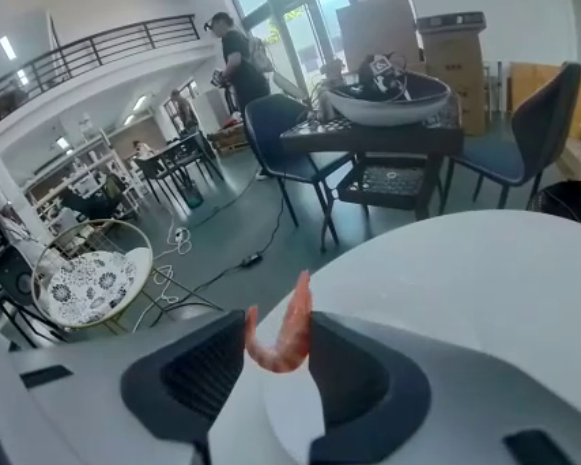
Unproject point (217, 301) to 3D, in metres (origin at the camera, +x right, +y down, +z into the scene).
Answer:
(-0.404, 0.388, 1.079)

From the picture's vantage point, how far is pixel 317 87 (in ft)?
2.210

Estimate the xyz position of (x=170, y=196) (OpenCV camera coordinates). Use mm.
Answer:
(-1881, -547, 2885)

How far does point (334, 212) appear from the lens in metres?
1.368

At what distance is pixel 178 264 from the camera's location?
1.455 meters

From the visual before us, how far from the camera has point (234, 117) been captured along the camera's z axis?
155.37 inches

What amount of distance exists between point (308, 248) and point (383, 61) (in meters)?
0.952

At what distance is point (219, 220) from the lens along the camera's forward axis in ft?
5.820

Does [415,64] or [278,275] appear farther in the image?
[415,64]

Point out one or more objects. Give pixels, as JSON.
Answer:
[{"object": "curled orange-pink shrimp", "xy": [287, 335]}]

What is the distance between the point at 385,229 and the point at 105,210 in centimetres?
365.7

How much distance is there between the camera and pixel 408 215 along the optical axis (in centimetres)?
114.3

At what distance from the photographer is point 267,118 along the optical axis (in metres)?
1.049

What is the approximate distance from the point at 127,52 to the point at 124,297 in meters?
5.209

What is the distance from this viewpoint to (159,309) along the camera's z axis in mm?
1146

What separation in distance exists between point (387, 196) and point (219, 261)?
1.086 m

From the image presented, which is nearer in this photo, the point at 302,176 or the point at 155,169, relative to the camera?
the point at 302,176

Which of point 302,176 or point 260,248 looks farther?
point 260,248
